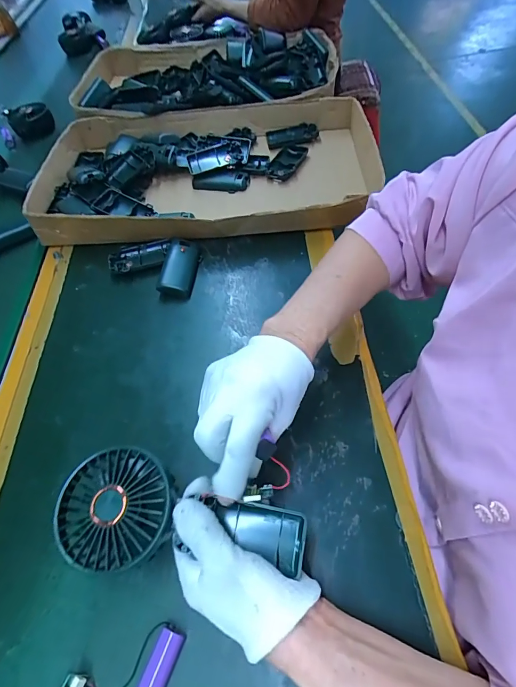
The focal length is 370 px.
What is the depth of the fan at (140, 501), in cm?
28.0
